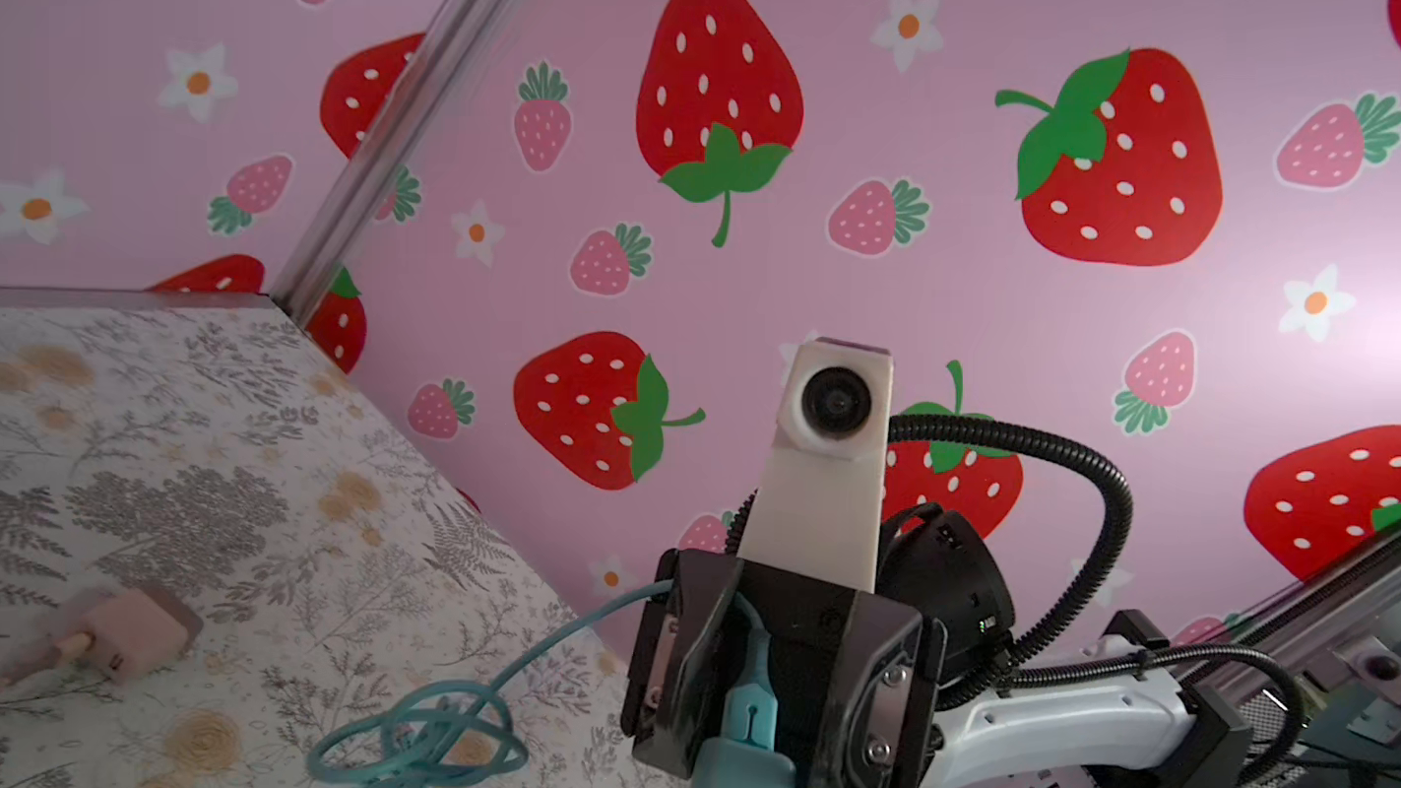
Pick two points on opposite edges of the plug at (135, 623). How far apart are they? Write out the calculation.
True size ≈ 4.7 cm
Edges: (120, 594), (157, 667)
Size in pixels = √((157 − 120)² + (667 − 594)²) = 82 px
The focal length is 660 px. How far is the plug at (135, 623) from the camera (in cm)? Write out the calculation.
Distance = focal length × true size ÷ size in pixels = 660 × 4.7 ÷ 82 = 37.8 cm
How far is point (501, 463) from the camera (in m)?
0.769
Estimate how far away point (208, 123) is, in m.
0.537
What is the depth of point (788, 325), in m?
0.677
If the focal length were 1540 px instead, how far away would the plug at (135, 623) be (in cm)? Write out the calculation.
Distance = focal length × true size ÷ size in pixels = 1540 × 4.7 ÷ 82 = 88.3 cm
